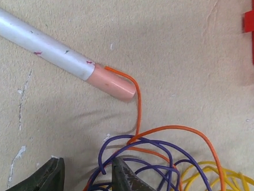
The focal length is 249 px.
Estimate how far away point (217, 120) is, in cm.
18.8
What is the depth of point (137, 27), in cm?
16.3
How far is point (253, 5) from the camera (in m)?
0.18
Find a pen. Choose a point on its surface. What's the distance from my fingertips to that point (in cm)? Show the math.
Where the fingertips would meet: pixel (87, 163), depth: about 14.8 cm
Pen: pixel (25, 35), depth: about 13.5 cm
Ahead = object depth - fingertip depth = 13.5 - 14.8 = -1.3 cm
Right of the fingertips: about -3.3 cm
Down from the fingertips: about -7.2 cm
Total distance = sqrt(ahead^2 + right^2 + down^2) = sqrt((-1.3)^2 + (-3.3)^2 + (-7.2)^2) = 8.0 cm
